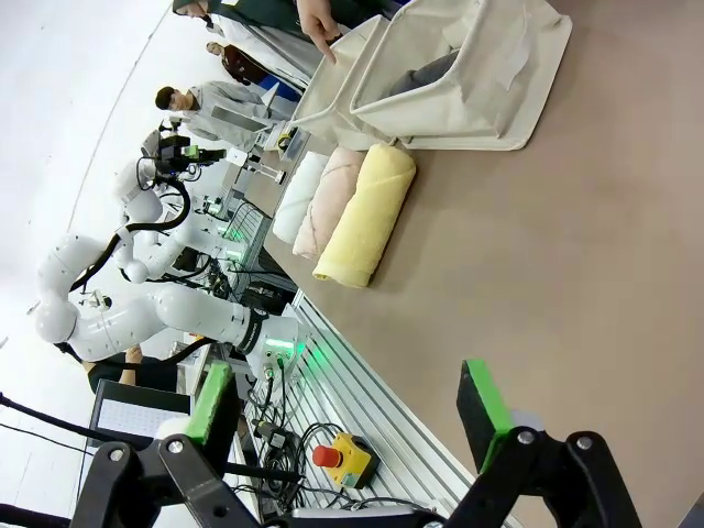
Which is nearer to us in this shot, the red button at pixel (322, 455) or the surface at (63, 218)? the red button at pixel (322, 455)
Quick one: depth of the yellow towel at pixel (366, 215)? 556 mm
How much extra depth does the surface at (51, 211) have over the surface at (322, 113)? 3311 mm
Which is more close to camera, the surface at (207, 475) or the surface at (14, 241)? the surface at (207, 475)
